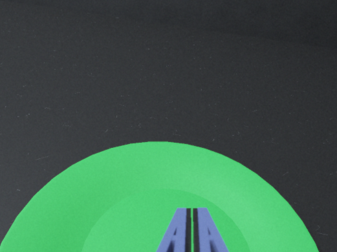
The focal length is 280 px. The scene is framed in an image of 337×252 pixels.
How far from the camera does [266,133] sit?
438 millimetres

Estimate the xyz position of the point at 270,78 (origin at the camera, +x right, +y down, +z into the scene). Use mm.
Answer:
(236, -111, 622)

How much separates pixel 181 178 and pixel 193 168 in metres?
0.02

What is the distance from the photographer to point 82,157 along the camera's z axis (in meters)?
0.35

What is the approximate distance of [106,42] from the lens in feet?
2.16

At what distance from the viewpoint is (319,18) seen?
0.84 m

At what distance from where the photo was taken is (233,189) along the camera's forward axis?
317mm

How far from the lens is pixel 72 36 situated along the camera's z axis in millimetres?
661

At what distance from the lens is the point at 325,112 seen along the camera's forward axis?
520mm

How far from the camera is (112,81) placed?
1.671ft

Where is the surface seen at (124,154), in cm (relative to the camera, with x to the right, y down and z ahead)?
(-5.0, 3.2, 33.0)

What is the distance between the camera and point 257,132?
0.44m

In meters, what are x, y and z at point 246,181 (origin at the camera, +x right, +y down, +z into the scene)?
(0.090, 0.064, 0.319)

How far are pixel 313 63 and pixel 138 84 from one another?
53.2cm
